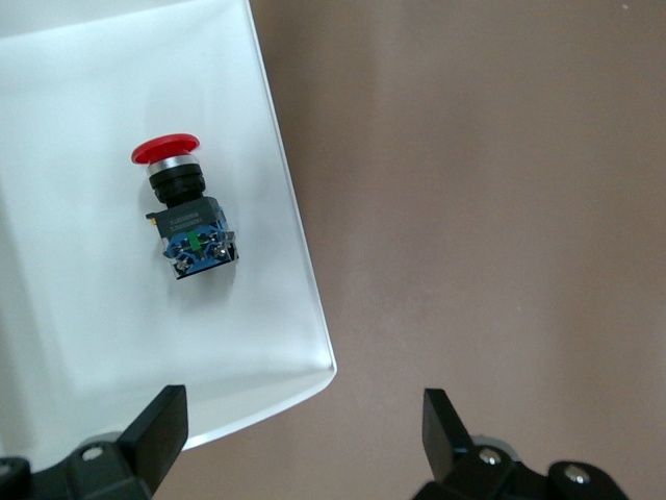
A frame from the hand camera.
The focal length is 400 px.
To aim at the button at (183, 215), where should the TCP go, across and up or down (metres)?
Left: 0.075 m / up: 0.072 m
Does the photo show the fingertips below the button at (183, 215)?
Yes
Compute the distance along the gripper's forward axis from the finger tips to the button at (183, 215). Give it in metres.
Approximately 0.075 m
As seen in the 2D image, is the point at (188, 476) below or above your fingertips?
Below
